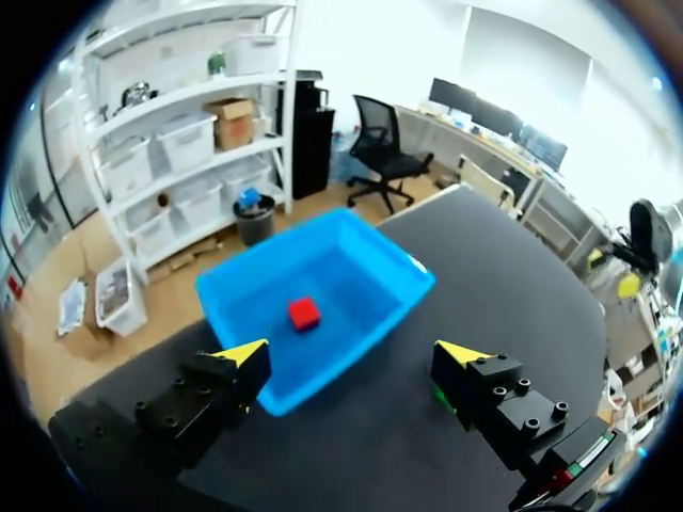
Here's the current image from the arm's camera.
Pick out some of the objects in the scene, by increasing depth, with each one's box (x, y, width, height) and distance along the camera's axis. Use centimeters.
- red cube: [289, 297, 31, 35]; 24.4 cm
- blue plastic bin: [196, 209, 239, 207]; 32.4 cm
- clear plastic storage box: [158, 112, 59, 61]; 70.5 cm
- brown cardboard box: [205, 98, 48, 52]; 87.2 cm
- white metal shelf: [140, 183, 145, 87]; 103.6 cm
- white chair: [460, 156, 61, 63]; 112.8 cm
- black trash can: [233, 195, 42, 51]; 113.4 cm
- black office chair: [347, 95, 86, 119]; 144.5 cm
- black computer monitor: [472, 99, 51, 39]; 180.0 cm
- black computer monitor: [429, 78, 48, 36]; 210.2 cm
- white desk: [396, 106, 148, 104]; 265.2 cm

